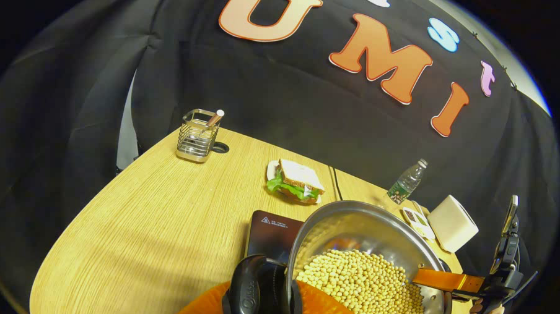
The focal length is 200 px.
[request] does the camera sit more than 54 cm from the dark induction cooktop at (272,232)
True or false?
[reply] false
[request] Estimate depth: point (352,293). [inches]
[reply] Estimated at 6.6 in.
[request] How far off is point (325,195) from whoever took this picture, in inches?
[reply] Roughly 19.7 in.
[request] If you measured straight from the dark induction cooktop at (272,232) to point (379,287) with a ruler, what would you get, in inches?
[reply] The distance is about 7.1 in.
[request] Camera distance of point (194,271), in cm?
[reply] I'd estimate 18.6 cm.
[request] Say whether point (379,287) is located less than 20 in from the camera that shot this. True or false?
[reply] true
